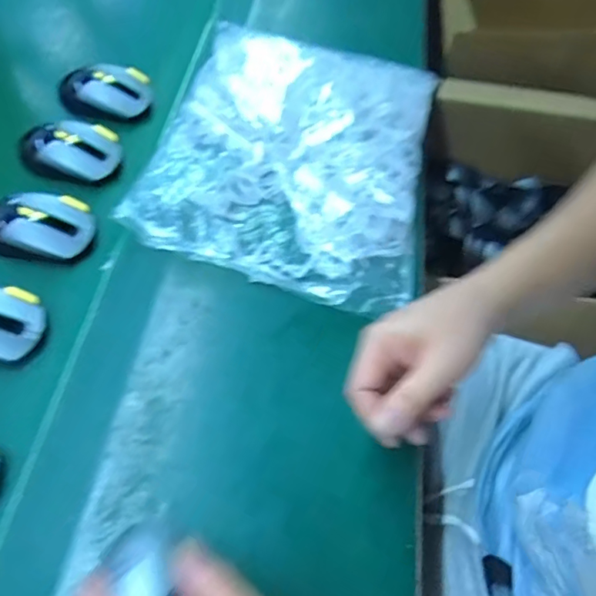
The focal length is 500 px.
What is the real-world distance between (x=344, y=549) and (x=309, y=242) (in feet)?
0.897

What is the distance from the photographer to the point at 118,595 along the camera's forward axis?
0.262 meters

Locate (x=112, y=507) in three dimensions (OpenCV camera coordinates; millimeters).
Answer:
(-138, 157, 373)

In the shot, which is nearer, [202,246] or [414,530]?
[414,530]

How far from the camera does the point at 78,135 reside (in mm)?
545

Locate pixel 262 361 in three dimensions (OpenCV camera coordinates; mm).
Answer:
(-31, 55, 436)

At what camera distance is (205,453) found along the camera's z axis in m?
0.396

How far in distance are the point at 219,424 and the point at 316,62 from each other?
433mm

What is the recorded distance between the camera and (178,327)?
17.73 inches

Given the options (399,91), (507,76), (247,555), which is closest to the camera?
(247,555)

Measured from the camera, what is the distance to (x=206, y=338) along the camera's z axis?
17.53 inches

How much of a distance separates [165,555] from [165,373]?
171 millimetres

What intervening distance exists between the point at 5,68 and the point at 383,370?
1418 mm

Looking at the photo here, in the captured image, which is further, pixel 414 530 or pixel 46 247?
pixel 46 247

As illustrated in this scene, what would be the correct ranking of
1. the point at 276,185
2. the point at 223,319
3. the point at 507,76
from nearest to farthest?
1. the point at 223,319
2. the point at 276,185
3. the point at 507,76

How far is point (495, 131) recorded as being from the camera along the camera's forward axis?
805 mm

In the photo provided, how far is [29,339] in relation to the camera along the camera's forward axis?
43.4 centimetres

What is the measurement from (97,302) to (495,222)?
0.660 m

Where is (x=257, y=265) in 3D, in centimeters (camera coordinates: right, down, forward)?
(-3.9, -3.2, 48.2)

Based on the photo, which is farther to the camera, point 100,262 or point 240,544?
point 100,262

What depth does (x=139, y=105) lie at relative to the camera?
59.6 cm

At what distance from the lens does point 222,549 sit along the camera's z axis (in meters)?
0.368

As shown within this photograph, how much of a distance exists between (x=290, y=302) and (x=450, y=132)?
1.761ft
